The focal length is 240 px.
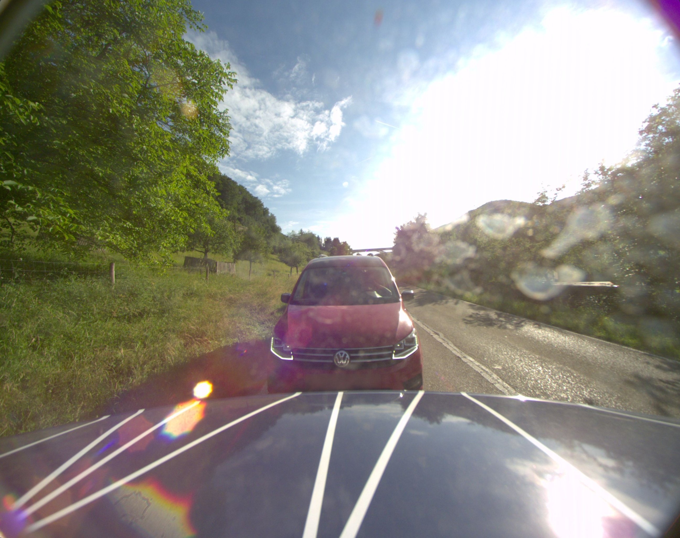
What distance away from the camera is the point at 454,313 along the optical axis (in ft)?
27.5

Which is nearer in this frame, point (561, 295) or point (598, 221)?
point (598, 221)

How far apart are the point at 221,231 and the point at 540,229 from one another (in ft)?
72.2

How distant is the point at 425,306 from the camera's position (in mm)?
9914

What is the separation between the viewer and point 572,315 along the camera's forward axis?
705 cm

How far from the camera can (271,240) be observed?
6327cm

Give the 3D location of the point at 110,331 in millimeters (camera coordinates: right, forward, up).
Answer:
(-4577, 4723, -1188)

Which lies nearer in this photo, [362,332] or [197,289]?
[362,332]

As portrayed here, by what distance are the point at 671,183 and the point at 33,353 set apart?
1179cm

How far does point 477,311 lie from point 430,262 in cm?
1791

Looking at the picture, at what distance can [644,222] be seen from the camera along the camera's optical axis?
5174 mm

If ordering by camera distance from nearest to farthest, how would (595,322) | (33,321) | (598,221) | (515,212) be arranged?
1. (33,321)
2. (595,322)
3. (598,221)
4. (515,212)

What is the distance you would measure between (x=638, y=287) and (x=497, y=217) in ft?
58.9

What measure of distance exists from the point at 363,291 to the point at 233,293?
24.7 ft

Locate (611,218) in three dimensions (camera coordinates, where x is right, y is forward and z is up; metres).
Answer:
(7.56, 6.69, 1.47)

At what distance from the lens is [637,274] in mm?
5535

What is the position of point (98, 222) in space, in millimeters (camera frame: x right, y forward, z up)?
(-6387, 6280, 1297)

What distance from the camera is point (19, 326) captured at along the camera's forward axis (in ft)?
11.9

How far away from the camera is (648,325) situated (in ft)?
18.1

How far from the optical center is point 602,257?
8517 mm

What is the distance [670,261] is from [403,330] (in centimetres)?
704

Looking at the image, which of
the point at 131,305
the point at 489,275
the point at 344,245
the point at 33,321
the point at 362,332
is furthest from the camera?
the point at 344,245
